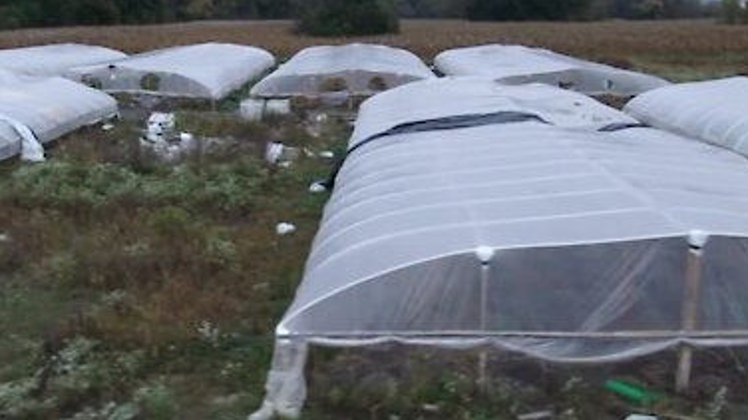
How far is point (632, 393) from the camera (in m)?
4.934
